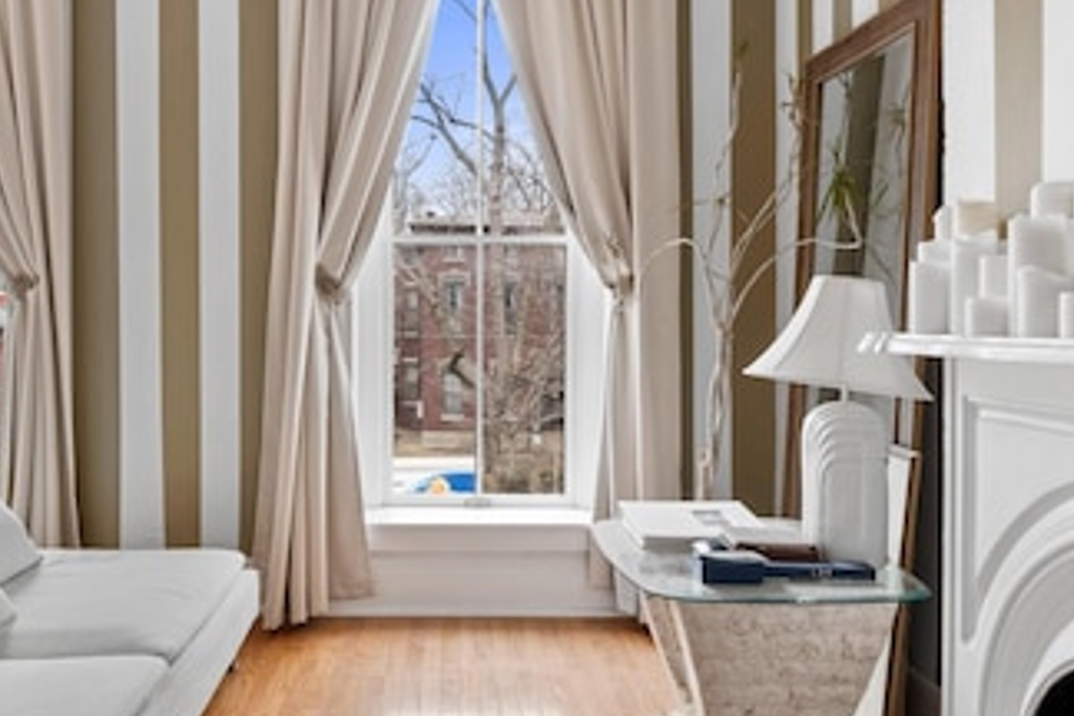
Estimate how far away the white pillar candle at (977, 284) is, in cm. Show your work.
Edges: (978, 234), (978, 334)
Physical size ≈ 17.6 cm
Apparent size = 334 − 234 = 100 px
Focal length ≈ 1200 px
Depth = focal length × physical size ÷ apparent size = 1200 × 17.6 ÷ 100 = 211.2 cm
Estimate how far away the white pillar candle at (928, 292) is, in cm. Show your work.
Edges: (929, 259), (928, 334)
Physical size ≈ 14.2 cm
Apparent size = √((929 − 928)² + (334 − 259)²) = 75 px
Depth = focal length × physical size ÷ apparent size = 1200 × 14.2 ÷ 75 = 227.2 cm
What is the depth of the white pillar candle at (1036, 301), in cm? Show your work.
Edges: (1040, 267), (1040, 338)
Physical size ≈ 10.4 cm
Apparent size = 338 − 267 = 71 px
Depth = focal length × physical size ÷ apparent size = 1200 × 10.4 ÷ 71 = 175.8 cm
